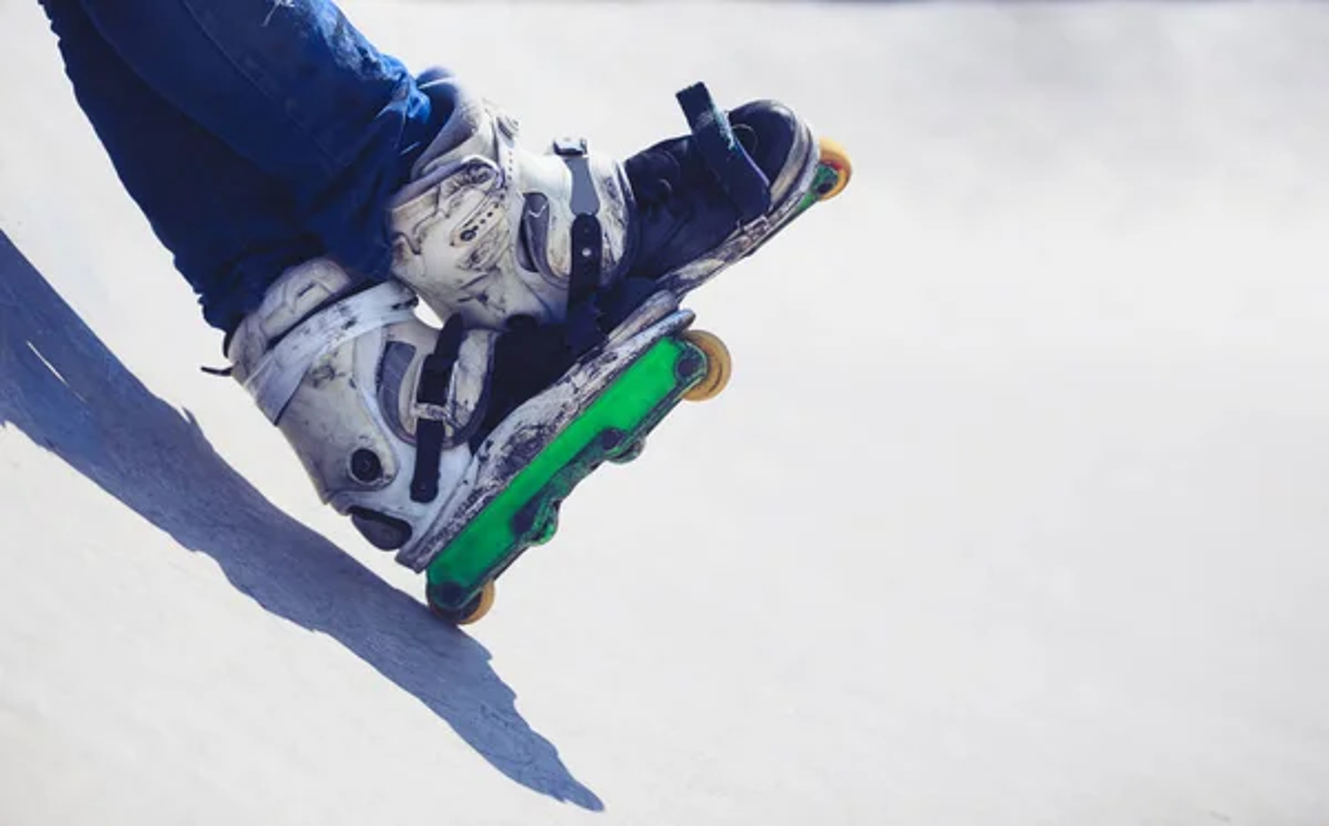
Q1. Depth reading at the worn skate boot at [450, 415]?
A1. 1.57 m

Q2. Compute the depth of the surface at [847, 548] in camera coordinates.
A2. 1.96 m

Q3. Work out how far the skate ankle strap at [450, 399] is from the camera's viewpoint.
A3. 1.58 m

